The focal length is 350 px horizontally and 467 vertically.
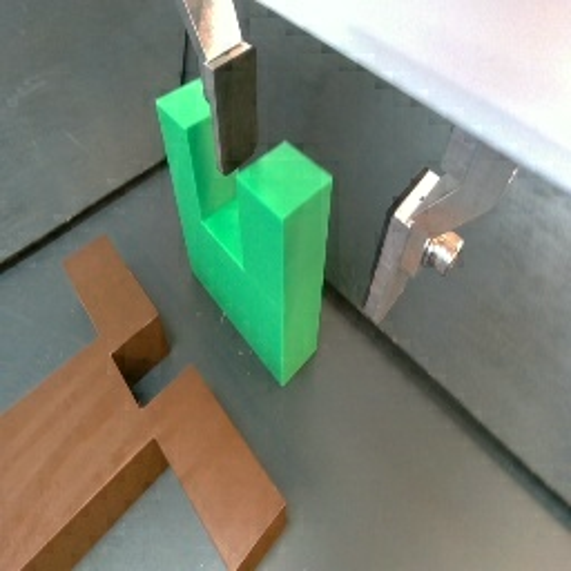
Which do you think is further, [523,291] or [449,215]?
[523,291]

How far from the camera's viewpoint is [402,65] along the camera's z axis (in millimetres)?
71

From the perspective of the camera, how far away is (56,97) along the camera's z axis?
0.904 feet

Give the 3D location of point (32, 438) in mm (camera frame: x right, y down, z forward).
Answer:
(-119, 54, 166)

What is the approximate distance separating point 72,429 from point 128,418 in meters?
0.03

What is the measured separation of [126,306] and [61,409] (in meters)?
0.05

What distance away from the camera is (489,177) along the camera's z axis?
9.0cm

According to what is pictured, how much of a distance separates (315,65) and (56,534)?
25.9cm

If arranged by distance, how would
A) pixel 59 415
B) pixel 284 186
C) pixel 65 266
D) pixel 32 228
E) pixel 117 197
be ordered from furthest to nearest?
pixel 117 197
pixel 32 228
pixel 65 266
pixel 59 415
pixel 284 186

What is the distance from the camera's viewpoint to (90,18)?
0.945 feet

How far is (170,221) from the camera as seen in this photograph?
28.9 centimetres

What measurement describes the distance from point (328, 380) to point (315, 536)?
0.07 metres

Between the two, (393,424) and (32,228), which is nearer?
(393,424)

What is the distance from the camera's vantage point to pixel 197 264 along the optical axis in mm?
245

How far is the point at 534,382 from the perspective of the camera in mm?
180

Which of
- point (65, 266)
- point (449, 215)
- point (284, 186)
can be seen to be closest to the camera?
point (449, 215)

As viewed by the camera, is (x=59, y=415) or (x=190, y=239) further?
(x=190, y=239)

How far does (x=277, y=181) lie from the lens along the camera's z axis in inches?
5.89

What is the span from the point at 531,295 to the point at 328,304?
0.12 metres

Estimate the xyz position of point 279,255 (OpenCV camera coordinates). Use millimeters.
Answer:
(0, -10, 150)

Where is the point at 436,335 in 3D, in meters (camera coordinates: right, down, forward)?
(0.093, 0.021, 0.205)

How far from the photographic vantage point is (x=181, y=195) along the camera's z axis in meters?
0.21

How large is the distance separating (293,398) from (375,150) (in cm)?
13.2
